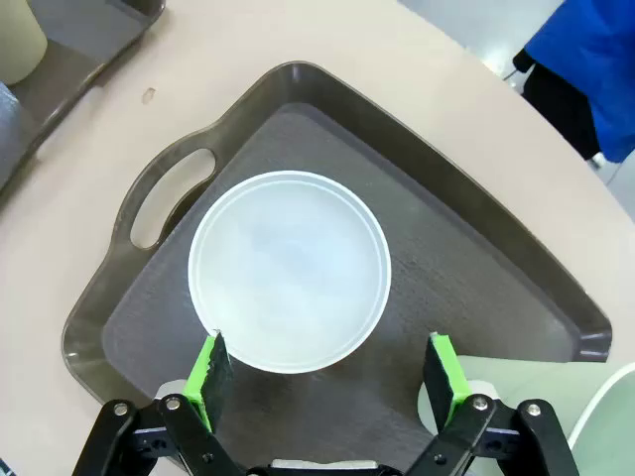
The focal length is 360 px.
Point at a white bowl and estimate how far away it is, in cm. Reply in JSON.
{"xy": [290, 286], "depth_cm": 23.0}
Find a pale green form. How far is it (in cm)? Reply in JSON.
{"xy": [536, 382], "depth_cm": 13.9}
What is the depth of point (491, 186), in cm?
28.8
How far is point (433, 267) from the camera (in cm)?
26.2
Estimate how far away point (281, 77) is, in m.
0.252
